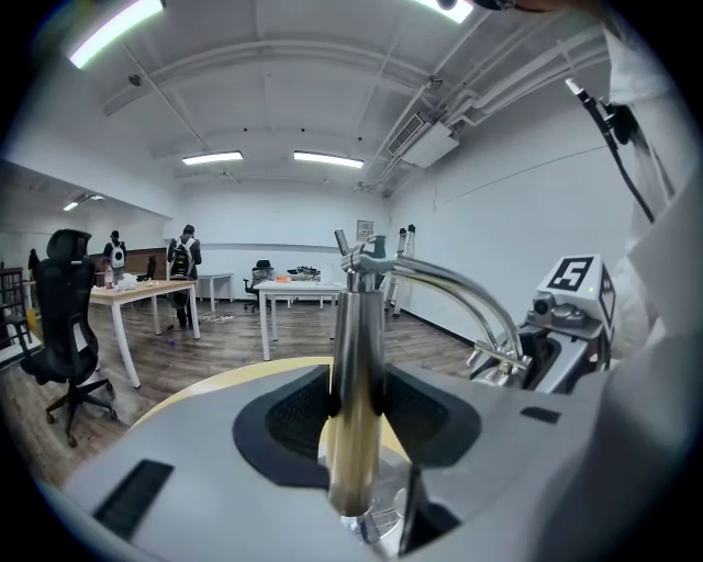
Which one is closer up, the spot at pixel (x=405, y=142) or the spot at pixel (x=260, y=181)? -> spot at pixel (x=405, y=142)
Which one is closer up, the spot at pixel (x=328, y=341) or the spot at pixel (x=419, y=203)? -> spot at pixel (x=328, y=341)
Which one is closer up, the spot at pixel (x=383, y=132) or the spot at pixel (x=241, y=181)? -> spot at pixel (x=383, y=132)
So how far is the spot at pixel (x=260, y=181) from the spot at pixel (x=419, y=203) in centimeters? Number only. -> 387
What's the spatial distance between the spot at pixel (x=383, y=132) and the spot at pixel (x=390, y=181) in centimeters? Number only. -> 144
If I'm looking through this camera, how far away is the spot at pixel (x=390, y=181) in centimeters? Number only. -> 376
